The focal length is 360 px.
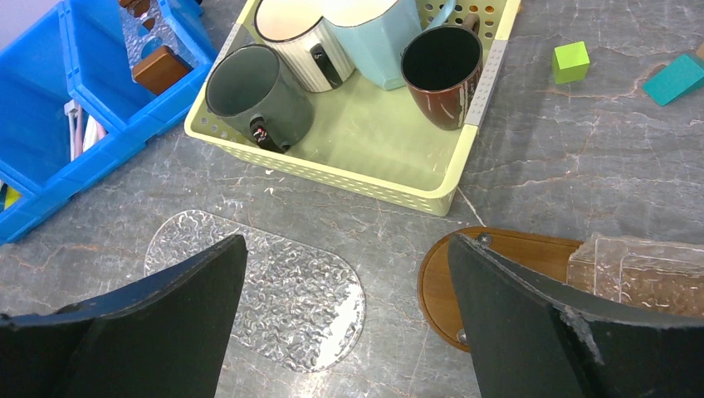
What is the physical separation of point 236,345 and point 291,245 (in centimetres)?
11.7

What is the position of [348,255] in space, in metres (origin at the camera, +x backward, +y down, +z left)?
(-0.361, 0.056, 0.002)

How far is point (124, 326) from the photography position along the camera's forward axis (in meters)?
0.07

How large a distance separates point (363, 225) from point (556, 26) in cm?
28.4

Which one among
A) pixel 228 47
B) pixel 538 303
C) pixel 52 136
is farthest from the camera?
pixel 52 136

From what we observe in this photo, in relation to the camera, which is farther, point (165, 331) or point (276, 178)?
point (276, 178)

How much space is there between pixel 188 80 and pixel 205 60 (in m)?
0.04

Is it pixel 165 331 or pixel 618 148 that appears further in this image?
pixel 618 148

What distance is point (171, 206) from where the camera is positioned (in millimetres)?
466

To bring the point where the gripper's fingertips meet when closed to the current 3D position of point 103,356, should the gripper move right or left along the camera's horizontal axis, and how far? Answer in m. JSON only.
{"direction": "left", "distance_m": 0.042}

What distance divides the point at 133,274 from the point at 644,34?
24.19 inches

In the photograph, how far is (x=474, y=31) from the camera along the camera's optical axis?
32.0 centimetres

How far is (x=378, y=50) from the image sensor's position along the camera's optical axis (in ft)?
1.08

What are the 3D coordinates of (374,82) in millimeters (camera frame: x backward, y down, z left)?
(-392, -129, -26)

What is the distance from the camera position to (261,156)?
35.1 centimetres

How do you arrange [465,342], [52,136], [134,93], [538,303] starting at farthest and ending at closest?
1. [52,136]
2. [134,93]
3. [465,342]
4. [538,303]

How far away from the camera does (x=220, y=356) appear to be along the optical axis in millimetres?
119

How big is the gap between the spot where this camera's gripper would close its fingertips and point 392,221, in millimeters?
211

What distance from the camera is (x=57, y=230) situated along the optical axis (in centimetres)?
53.0

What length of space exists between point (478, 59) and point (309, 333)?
0.947 ft

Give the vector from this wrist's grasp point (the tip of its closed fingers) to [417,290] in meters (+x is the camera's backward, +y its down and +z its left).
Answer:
(-0.177, 0.066, -0.062)

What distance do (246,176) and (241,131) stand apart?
0.248ft

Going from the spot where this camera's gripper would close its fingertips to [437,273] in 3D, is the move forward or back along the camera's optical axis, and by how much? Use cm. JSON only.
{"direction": "forward", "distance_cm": 15.0}

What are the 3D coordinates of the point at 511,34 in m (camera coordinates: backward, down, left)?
(-0.378, -0.176, -0.171)

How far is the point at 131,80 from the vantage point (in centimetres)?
53.2

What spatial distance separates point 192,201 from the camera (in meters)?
0.46

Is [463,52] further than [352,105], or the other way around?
[352,105]
